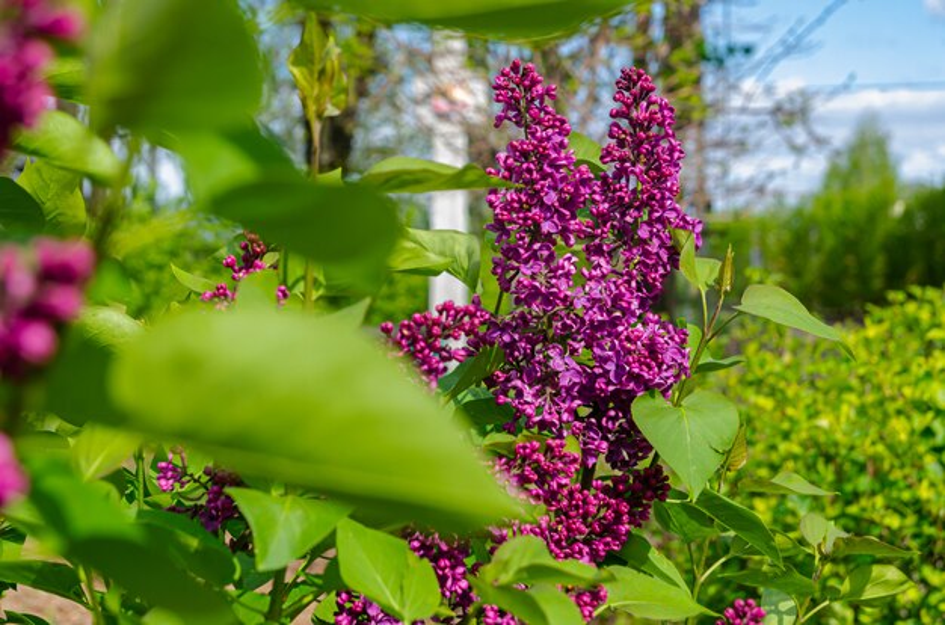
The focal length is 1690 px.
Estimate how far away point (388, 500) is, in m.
0.442
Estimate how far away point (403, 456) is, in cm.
43.9
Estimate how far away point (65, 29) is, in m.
0.439
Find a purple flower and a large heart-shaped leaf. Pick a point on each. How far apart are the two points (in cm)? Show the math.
Purple flower: at (586, 267), depth ≈ 81.5 cm
Large heart-shaped leaf: at (311, 406), depth ≈ 44.3 cm
Offset in the image plane ≈ 10.8 cm
Depth offset = 81.5 - 44.3 = 37.2 cm
Straight-line distance = sqrt(offset in the image plane^2 + depth offset^2) = sqrt(10.8^2 + 37.2^2) = 38.7 cm
